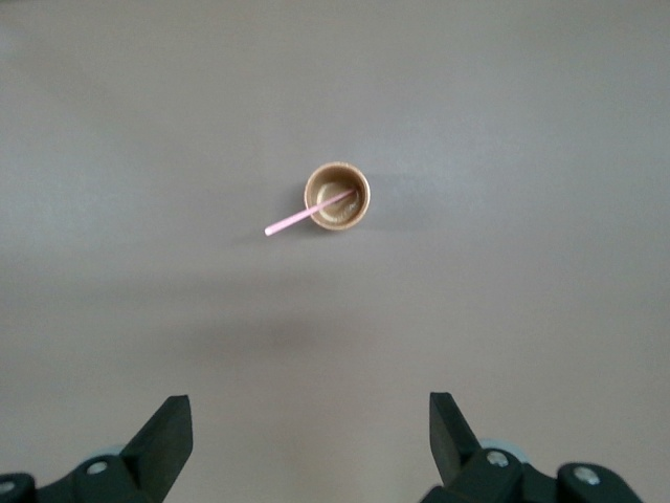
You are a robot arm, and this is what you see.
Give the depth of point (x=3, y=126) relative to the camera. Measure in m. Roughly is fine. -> Approximately 0.61 m
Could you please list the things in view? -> A round tan cup, a pink stick, a plain greyish surface and two dark gripper fingers.
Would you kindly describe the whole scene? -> The camera looks down on a plain, greyish surface with soft shadows on it. A small round tan cup stands on it with a thin pink stick leaning out over its rim. Two dark gripper fingers reach in from the bottom corners.
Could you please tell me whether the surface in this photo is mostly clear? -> Yes, most of the surface is clear.
